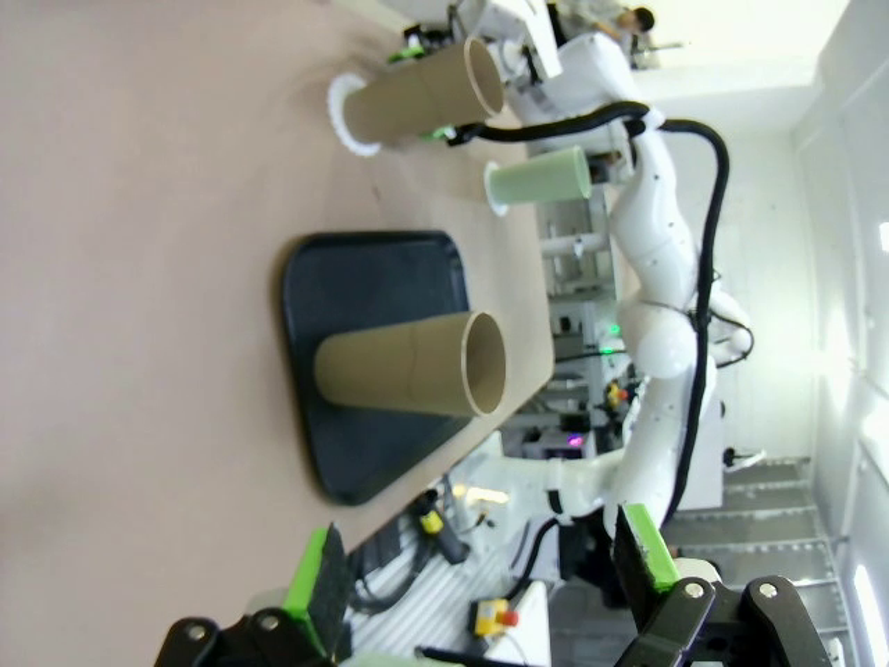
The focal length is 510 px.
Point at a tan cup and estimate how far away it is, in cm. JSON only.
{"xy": [436, 364], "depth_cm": 37.2}
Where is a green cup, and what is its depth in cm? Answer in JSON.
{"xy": [550, 177], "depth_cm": 77.1}
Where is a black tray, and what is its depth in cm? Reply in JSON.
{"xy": [347, 281], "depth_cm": 50.0}
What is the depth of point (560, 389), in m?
2.861
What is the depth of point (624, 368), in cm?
227.7
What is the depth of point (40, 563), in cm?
21.4
